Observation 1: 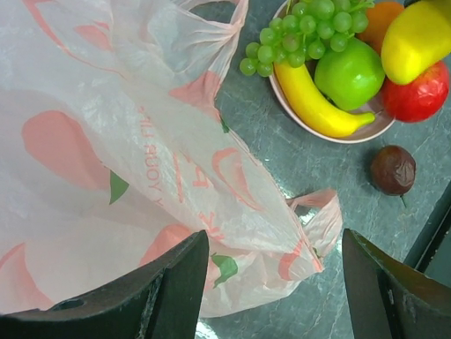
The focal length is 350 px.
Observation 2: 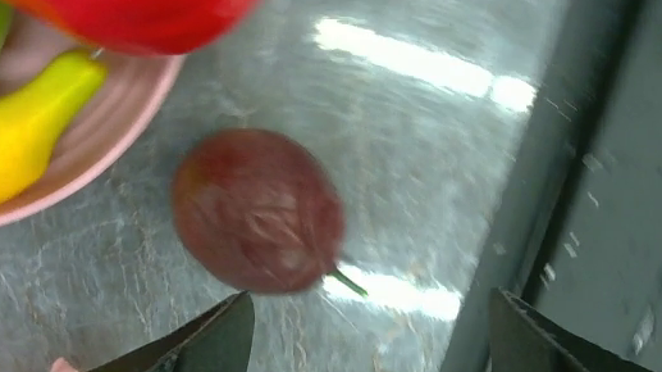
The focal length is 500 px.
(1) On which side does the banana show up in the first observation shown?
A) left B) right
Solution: B)
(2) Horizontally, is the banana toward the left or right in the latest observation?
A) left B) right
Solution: A)
